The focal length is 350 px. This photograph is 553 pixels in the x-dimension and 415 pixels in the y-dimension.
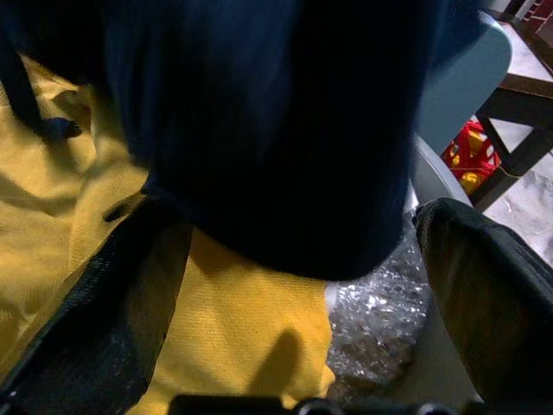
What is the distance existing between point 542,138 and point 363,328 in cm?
69.2

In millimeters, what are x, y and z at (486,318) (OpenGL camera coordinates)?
(44, -24, -70)

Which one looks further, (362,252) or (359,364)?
(359,364)

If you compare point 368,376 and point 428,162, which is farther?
point 428,162

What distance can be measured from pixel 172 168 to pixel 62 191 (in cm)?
6.8

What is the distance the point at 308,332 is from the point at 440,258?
64mm

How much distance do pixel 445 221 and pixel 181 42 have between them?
0.074 meters

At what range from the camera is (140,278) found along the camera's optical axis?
67mm

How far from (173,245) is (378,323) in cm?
12.8

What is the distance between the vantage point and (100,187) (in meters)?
0.106

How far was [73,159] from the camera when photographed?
13.1 cm

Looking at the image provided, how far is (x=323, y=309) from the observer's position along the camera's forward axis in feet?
0.468

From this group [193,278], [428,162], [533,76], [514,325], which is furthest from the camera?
[533,76]

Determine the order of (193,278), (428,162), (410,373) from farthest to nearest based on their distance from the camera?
(428,162), (410,373), (193,278)

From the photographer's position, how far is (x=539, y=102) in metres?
0.574

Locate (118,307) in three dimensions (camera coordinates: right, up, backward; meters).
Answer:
(-0.028, -0.018, -0.061)

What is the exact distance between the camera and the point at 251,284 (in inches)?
4.95

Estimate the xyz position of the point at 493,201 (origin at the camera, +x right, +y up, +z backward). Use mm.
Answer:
(512, 5, -800)

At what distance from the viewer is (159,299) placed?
0.078 metres

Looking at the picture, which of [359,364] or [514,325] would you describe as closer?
[514,325]

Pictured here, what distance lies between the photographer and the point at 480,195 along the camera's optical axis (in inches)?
31.94

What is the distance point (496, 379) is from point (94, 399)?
0.075 m

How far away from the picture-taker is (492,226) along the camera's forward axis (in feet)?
0.252
